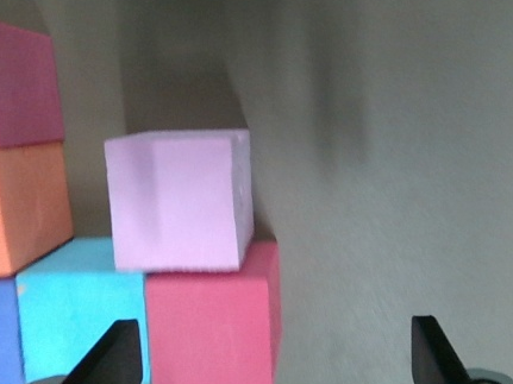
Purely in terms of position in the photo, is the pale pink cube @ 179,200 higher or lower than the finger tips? Higher
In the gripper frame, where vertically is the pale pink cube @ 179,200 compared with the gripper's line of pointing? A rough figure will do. Up by 33 millimetres
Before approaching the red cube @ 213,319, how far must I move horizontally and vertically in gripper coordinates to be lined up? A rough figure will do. Left by 33 millimetres and down by 24 millimetres
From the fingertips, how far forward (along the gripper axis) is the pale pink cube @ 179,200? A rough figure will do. About 54 millimetres
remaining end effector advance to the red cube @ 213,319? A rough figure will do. About 51 millimetres
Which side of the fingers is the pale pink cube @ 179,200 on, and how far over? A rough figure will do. Left by 48 millimetres
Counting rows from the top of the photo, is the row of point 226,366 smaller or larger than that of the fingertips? Larger
